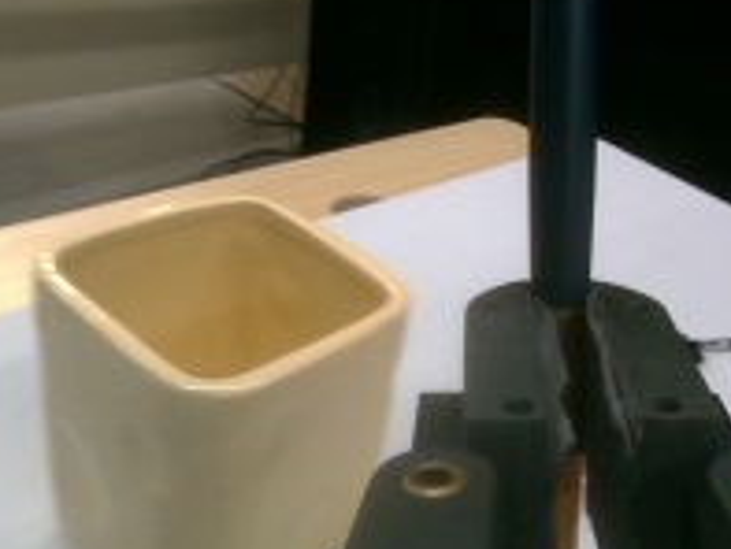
Is the distance from the camera to the brush seen at 562,79 smaller than the distance from the camera to the cup seen at 213,387?
Yes
Looking at this photo, what's the depth of the point at 261,498? Answer in inches.
8.7
Estimate the true distance between the point at 421,302 and the cup seen at 213,387. Answer in inches.
10.0
Camera-to-point at 421,302 range? Answer in inches.
17.2
From where this photo was taken, how far away is the point at 102,465? Answer in inches.
9.0
Say the depth of the point at 209,265. Answer in inches.
10.9
